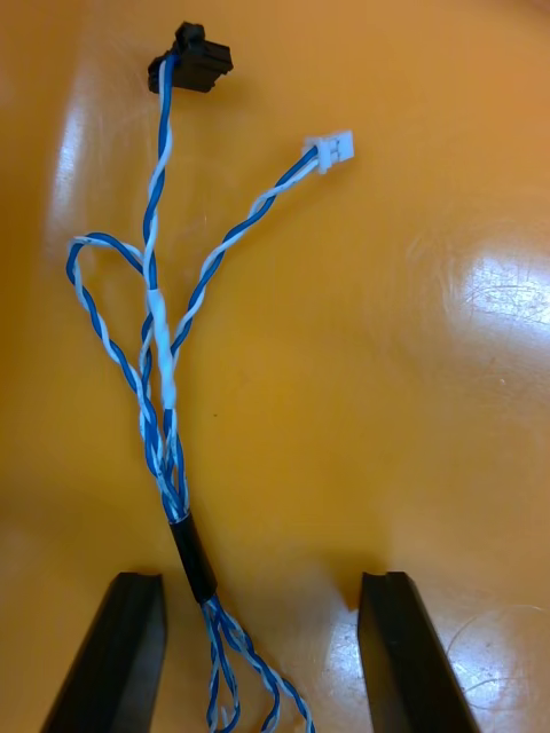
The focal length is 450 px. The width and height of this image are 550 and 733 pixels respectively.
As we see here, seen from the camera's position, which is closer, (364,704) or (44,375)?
(44,375)

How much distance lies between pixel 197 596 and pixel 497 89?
0.12 metres

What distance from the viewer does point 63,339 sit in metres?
0.09

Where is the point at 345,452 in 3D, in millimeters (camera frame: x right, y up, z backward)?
(17, -19, -97)

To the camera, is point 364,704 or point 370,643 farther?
point 364,704

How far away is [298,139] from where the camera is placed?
0.08m

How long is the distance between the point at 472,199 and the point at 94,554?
0.11 m

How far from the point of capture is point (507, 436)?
3.90 inches

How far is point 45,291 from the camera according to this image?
0.09 metres

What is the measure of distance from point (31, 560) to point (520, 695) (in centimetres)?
12.5

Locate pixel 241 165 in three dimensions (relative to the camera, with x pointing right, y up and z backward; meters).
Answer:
(-0.004, 0.037, -0.084)

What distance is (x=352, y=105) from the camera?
0.08 meters

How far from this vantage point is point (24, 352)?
0.290 feet

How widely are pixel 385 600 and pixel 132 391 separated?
0.07 meters

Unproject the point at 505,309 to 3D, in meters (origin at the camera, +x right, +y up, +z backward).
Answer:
(0.050, 0.012, -0.093)

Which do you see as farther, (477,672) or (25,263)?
(477,672)

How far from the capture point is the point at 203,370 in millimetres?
92

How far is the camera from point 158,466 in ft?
0.30

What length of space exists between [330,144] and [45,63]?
5.2 cm

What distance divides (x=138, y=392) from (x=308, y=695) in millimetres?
87

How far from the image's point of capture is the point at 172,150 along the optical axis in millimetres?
83
